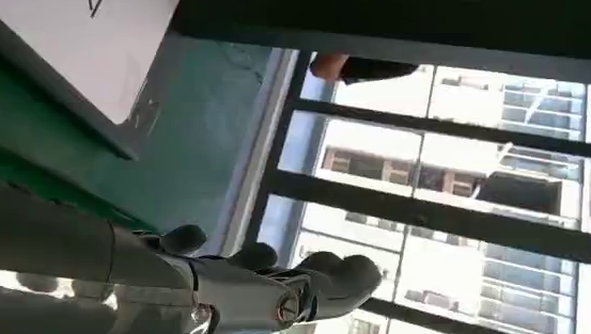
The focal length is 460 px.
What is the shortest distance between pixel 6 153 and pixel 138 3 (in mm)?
179

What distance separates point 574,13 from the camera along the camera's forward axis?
404mm

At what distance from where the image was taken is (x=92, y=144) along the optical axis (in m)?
0.445

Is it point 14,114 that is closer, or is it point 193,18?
point 14,114

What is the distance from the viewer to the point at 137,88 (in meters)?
0.451

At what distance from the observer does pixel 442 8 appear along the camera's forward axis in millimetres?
434

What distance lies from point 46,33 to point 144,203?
11.66 inches

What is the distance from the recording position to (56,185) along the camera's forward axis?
0.428m

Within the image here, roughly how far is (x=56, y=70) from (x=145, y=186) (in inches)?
9.95

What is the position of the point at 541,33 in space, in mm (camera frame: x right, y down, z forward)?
(210, -115, 404)

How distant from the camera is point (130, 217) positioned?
1.834 ft

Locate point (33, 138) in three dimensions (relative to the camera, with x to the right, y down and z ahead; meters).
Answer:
(-0.222, -0.024, 0.373)

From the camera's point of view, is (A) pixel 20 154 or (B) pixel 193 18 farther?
(B) pixel 193 18

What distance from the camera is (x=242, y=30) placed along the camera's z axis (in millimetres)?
493

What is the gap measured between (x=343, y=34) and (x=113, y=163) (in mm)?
278

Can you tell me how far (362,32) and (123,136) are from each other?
25.6 cm

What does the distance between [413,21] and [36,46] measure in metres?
0.324

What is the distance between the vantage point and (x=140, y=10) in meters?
0.426

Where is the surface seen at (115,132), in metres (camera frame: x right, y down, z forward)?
(-0.174, -0.033, 0.433)

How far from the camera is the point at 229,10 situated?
496 millimetres
